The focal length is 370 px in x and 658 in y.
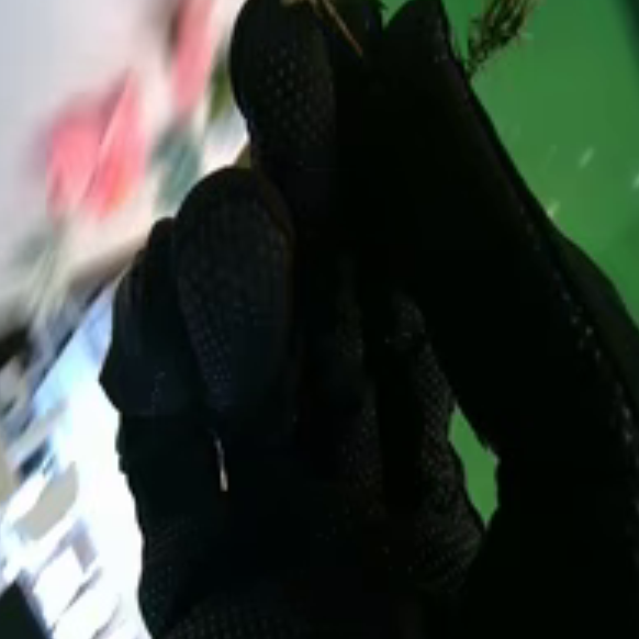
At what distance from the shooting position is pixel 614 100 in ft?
1.360

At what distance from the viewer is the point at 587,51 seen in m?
0.413

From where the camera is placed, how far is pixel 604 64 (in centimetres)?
41.1

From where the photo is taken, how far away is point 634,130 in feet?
1.361

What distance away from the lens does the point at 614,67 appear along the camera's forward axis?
0.408 meters
